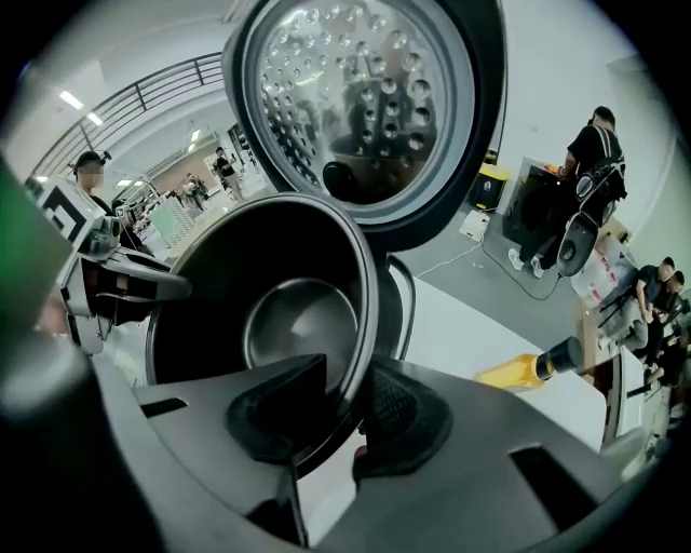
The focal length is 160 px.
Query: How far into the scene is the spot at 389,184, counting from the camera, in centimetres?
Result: 12.9 centimetres or so.
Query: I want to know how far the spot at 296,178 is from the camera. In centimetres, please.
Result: The spot at 296,178 sits about 19.7 centimetres away.
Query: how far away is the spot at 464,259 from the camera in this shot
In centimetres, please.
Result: Its depth is about 127.7 centimetres.
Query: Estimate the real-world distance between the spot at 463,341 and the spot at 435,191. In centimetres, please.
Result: Just about 31.9 centimetres.
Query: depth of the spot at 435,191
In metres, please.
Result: It's about 0.099 metres away.
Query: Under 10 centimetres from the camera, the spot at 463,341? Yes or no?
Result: No.
